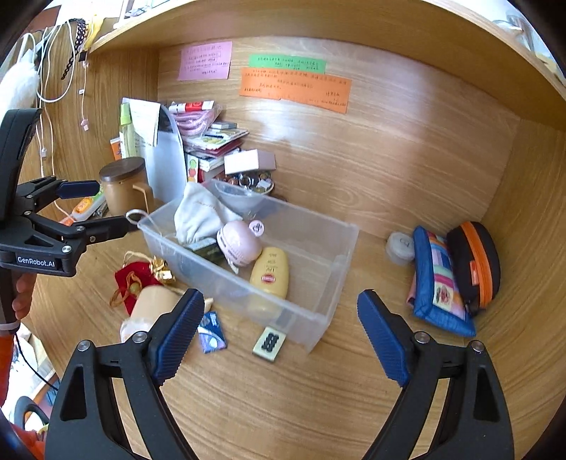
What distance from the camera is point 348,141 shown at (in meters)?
0.341

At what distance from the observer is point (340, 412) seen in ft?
0.539

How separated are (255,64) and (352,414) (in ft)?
1.778

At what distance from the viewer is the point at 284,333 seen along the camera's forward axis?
22.3cm

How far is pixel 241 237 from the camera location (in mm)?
271

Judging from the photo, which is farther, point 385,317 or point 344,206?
point 344,206

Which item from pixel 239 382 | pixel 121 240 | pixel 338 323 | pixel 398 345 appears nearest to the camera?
pixel 398 345

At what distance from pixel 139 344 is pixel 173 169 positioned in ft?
1.229

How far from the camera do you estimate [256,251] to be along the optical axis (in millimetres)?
283

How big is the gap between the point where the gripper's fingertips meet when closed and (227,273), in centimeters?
9.0

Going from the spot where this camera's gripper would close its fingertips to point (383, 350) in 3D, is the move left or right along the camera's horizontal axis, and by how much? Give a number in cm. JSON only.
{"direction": "right", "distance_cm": 4.1}

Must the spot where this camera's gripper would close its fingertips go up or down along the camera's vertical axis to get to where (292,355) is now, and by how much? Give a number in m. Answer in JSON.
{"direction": "down", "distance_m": 0.097}

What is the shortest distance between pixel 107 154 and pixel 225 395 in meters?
0.525

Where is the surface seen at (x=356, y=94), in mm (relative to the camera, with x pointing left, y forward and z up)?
(-126, 287, 230)

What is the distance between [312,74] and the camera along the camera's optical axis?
29.4 centimetres

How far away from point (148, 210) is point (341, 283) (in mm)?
303

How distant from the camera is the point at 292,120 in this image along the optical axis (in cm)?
35.8

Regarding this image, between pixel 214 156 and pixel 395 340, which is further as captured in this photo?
pixel 214 156

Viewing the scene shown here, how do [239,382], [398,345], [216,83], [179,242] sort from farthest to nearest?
[216,83] → [179,242] → [239,382] → [398,345]

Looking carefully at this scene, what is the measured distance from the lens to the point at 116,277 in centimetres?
24.0

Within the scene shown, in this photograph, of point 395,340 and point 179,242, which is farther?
point 179,242

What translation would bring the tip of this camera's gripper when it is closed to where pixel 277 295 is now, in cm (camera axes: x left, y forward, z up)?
(0.4, 11.8, -3.3)

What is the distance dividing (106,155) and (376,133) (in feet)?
1.854

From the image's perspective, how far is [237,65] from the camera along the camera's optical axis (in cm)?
32.5

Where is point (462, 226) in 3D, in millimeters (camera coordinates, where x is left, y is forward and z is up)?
(-309, 273, 15)

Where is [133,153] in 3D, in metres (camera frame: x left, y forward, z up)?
(0.305, 0.360, 0.171)

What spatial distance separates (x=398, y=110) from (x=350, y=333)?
0.343 metres
